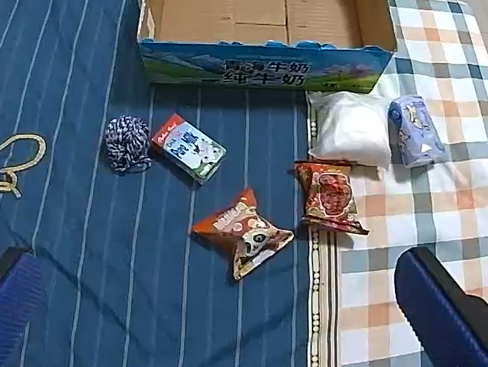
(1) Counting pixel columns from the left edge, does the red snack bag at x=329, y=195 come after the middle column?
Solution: Yes.
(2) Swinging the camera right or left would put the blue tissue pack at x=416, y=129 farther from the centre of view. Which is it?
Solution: Left.
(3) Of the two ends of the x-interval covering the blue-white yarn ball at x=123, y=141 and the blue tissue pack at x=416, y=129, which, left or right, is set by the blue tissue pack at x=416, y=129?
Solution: Right.
